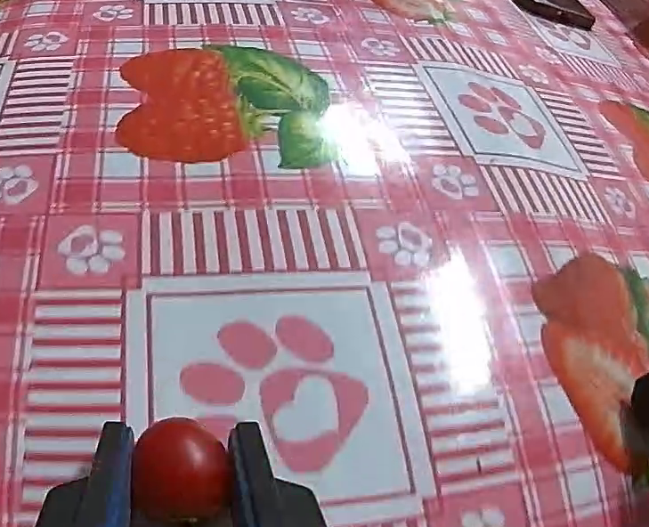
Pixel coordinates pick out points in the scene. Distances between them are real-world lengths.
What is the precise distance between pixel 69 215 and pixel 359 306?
0.092 m

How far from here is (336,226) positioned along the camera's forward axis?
0.175 meters

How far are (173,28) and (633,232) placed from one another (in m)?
0.227

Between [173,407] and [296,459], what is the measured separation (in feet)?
0.108

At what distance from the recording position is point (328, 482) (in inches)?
4.91

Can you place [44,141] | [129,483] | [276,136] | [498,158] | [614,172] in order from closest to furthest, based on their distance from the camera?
[129,483], [44,141], [276,136], [498,158], [614,172]

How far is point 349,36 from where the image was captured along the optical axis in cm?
25.5

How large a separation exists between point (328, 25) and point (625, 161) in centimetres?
16.8

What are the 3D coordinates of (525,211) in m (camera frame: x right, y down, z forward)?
(0.079, -0.021, 0.203)

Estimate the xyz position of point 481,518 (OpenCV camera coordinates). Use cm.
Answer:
(4.4, 6.3, 12.8)

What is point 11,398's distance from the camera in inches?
4.58

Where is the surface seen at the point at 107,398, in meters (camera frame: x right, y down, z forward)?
(-0.053, 0.033, 0.124)

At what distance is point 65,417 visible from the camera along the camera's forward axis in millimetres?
118

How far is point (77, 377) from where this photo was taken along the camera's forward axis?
12.5 centimetres

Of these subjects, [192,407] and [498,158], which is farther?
[498,158]

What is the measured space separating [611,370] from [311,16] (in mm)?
211

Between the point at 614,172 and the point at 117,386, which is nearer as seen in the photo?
the point at 117,386

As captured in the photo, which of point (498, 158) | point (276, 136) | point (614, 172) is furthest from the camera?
point (614, 172)

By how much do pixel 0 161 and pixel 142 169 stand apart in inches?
2.00

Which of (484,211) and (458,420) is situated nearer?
(458,420)

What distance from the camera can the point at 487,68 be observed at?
0.270 m

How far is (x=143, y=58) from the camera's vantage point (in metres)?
0.212

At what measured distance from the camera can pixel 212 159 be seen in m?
0.181
